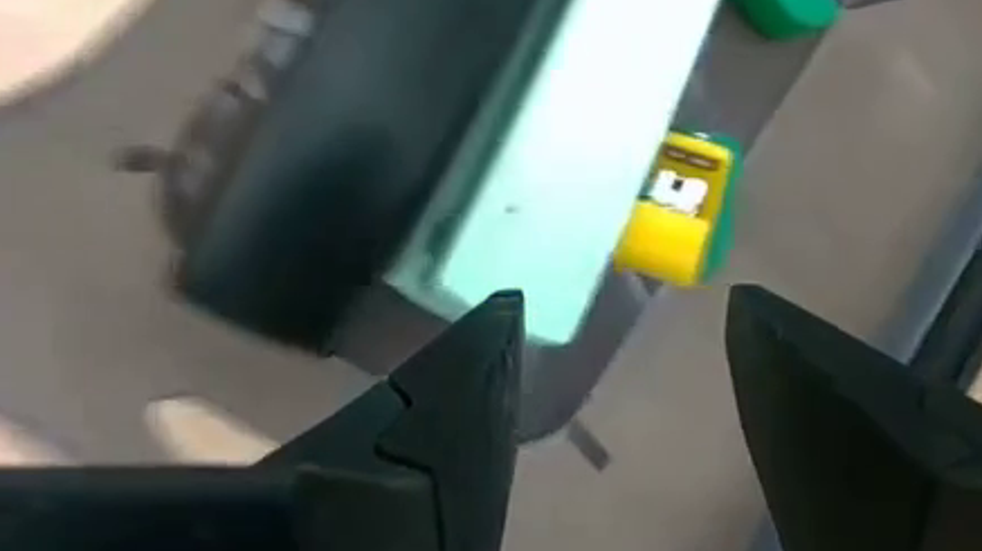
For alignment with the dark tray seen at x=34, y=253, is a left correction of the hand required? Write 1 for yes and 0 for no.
1
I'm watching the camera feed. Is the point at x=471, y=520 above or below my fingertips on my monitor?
Below
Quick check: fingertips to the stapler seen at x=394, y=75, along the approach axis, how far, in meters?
Approximately 0.024 m
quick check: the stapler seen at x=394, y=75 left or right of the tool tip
Left
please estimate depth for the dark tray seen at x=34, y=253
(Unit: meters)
Approximately 0.158 m
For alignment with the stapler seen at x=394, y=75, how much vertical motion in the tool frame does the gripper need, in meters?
0.031 m up
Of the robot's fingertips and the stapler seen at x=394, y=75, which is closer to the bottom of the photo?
The robot's fingertips
